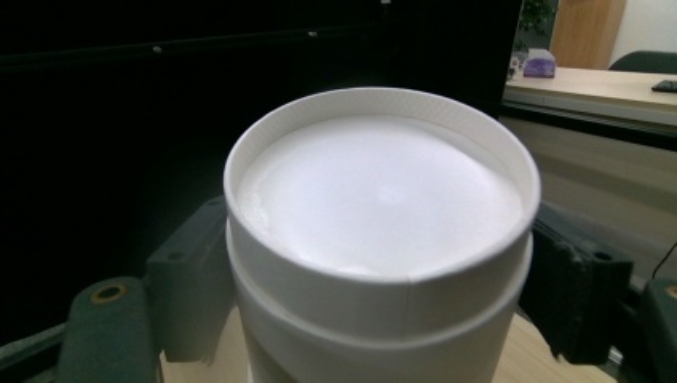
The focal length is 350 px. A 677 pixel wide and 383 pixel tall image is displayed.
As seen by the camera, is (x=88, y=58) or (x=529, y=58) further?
(x=529, y=58)

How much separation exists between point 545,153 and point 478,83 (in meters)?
0.528

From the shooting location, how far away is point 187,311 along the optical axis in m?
0.067

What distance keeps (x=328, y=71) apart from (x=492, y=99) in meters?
0.619

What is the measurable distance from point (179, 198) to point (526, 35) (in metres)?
4.181

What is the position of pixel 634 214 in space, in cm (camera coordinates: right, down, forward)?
(112.8, 9.0, 130.8)

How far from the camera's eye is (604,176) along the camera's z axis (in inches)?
53.50

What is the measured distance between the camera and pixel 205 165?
120.2cm

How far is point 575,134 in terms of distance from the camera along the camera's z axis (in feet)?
4.619

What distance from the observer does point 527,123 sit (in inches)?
61.23

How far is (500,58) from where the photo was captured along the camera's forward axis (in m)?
1.206

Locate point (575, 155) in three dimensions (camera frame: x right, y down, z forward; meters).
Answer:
(0.984, -0.147, 1.427)

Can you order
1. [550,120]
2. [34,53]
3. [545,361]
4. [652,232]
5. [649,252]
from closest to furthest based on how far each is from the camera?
[545,361], [34,53], [550,120], [652,232], [649,252]

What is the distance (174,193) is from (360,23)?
945mm

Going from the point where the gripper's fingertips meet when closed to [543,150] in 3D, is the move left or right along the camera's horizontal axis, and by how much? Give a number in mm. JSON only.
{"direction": "right", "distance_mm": 904}

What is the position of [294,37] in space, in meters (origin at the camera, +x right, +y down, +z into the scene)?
(-0.151, -0.534, 1.204)

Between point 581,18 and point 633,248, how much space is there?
9.668 feet

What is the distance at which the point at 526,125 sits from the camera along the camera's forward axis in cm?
156.7

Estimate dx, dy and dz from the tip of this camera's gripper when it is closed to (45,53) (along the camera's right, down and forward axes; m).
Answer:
(-0.781, -0.370, 0.798)

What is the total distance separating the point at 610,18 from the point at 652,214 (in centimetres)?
299.3

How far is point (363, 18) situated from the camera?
135.6cm

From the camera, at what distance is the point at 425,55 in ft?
4.366

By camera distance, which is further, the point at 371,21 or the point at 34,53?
the point at 371,21

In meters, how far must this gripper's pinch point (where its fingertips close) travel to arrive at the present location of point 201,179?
1.204

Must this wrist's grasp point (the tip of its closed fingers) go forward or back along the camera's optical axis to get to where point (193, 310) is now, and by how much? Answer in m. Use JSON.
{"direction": "back", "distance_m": 0.045}

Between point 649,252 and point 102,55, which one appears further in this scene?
point 649,252

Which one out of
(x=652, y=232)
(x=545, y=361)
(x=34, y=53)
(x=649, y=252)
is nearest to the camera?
(x=545, y=361)
